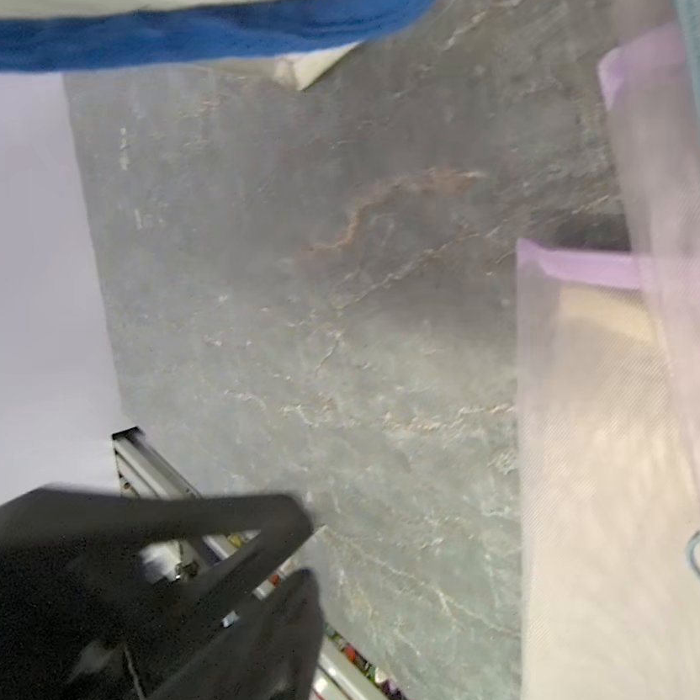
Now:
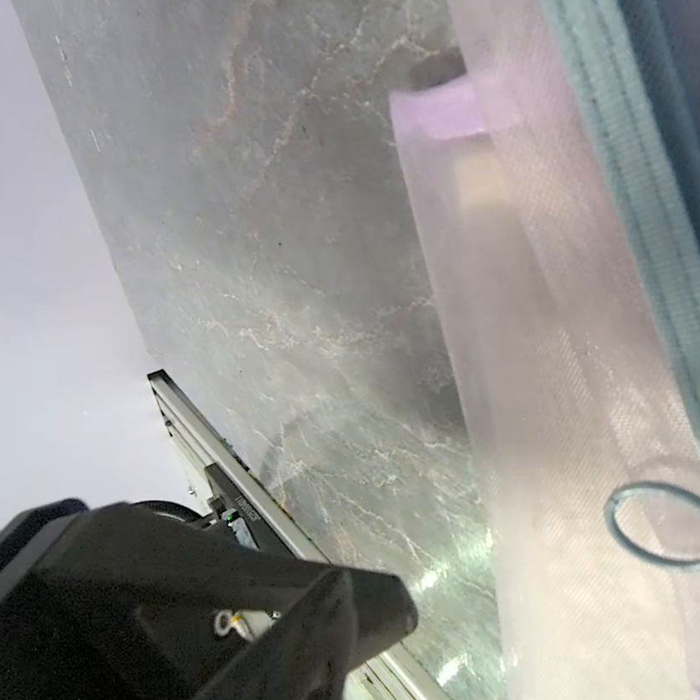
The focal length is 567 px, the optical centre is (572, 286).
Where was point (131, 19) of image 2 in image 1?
[244, 151]
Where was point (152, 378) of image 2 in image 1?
[118, 437]
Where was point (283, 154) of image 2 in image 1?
[394, 285]
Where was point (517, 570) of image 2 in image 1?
[551, 612]
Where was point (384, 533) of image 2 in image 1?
[414, 590]
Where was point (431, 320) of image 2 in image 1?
[512, 420]
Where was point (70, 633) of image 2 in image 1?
moved
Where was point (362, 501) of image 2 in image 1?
[394, 562]
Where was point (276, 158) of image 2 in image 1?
[384, 286]
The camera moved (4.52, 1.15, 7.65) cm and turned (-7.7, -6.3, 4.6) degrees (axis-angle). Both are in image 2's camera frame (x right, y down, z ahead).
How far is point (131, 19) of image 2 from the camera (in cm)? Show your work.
Match in image 1: (244, 151)
Lens distortion: small, but non-square pixels can throw off triangulation
Depth ≈ 27.3 cm
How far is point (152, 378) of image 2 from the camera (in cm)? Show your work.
Match in image 1: (118, 437)
Lens distortion: small, but non-square pixels can throw off triangulation
Depth ≈ 66.2 cm
